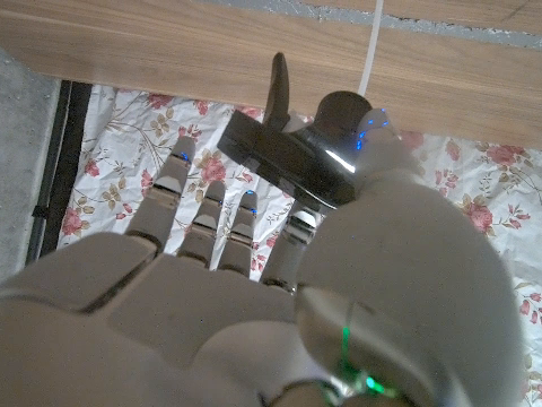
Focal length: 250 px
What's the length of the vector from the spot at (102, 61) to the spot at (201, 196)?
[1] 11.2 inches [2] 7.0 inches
[1] 11.2 inches
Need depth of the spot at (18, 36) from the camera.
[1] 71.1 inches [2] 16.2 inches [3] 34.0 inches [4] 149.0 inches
[2] 16.2 inches
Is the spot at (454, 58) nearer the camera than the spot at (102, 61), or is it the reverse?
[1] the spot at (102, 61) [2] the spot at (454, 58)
[2] the spot at (454, 58)
